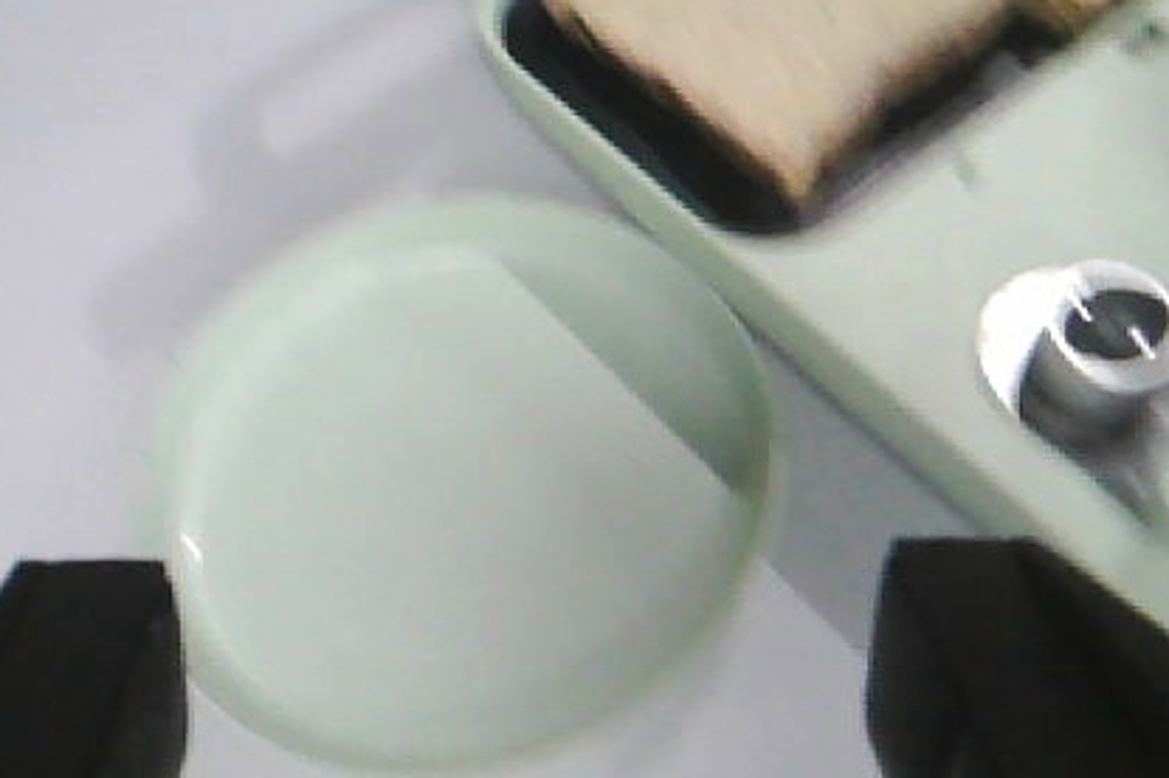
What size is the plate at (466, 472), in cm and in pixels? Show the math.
Real size ≈ 17.6 cm
Edge pixels: (166, 541), (774, 417)
Apparent size = √((774 - 166)² + (541 - 417)²) = 621 px
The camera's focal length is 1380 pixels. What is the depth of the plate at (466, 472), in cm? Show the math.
Distance = focal length × real size / apparent size = 1380 × 17.6 / 621 = 39.1 cm
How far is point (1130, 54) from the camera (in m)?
0.385
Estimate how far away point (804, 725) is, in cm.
36.0
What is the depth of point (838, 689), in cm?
36.3
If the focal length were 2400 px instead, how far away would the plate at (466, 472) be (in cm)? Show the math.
Distance = focal length × real size / apparent size = 2400 × 17.6 / 621 = 68.0 cm
